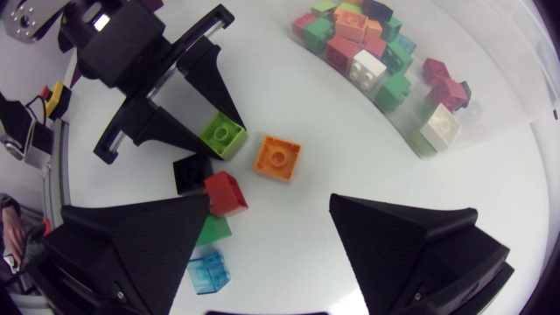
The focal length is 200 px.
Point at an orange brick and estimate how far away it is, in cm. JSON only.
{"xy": [278, 154], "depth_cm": 16.3}
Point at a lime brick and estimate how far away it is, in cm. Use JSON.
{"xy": [224, 135], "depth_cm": 18.1}
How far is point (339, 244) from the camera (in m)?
0.15
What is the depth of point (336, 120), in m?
0.19
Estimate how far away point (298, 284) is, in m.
0.14
